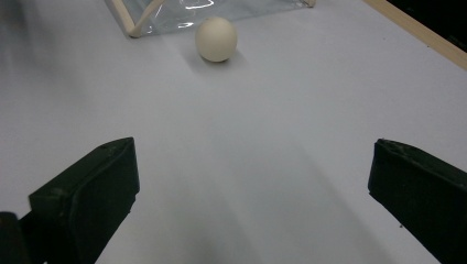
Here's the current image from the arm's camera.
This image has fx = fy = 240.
Looking at the white ball, how wide is it? Roughly is fine.
Answer: 37 mm
Where along the depth axis is the white ball, counting from the camera? Roughly is fine.
Answer: 210 mm
